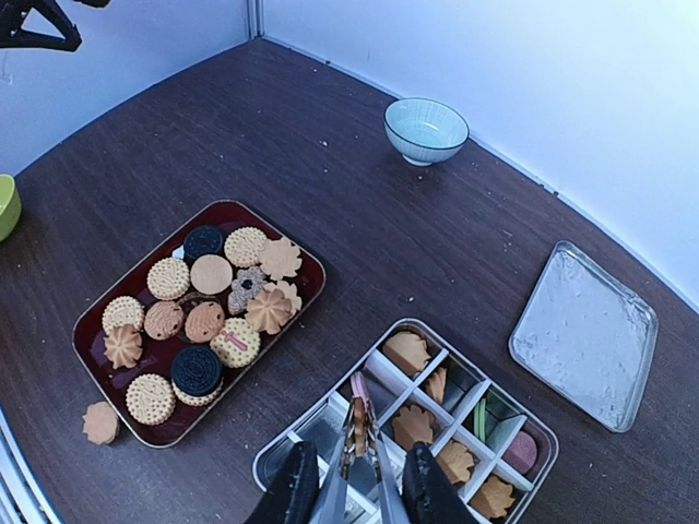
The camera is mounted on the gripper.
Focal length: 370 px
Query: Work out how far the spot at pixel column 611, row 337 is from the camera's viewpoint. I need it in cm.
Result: 36.5 centimeters from the camera.
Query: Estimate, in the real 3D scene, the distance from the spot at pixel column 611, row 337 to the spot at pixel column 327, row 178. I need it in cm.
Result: Roughly 40.5 centimeters.
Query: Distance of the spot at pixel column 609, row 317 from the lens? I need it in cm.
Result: Maybe 38.0 centimeters.
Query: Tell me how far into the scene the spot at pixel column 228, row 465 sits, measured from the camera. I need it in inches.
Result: 10.6 inches.
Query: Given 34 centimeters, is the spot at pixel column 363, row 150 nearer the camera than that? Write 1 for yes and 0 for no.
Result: 0
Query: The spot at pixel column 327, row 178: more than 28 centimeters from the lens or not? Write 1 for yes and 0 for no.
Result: 1
